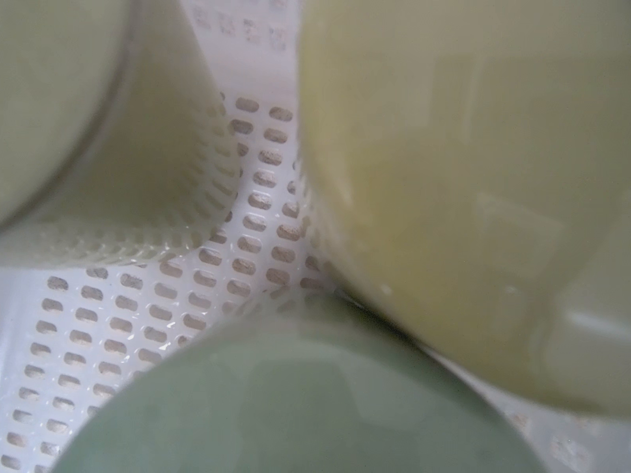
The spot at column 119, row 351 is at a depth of 11.4 cm.
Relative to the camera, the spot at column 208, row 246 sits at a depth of 12.0 cm.
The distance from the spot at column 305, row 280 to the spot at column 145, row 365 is 8.3 cm.
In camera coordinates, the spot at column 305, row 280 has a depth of 12.3 cm.
